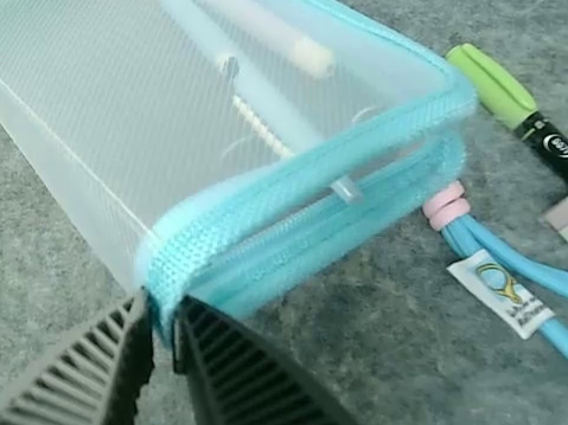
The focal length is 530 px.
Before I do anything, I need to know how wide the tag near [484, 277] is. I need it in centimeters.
1.2 centimeters.
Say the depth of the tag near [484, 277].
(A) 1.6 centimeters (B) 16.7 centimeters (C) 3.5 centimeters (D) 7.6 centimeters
B
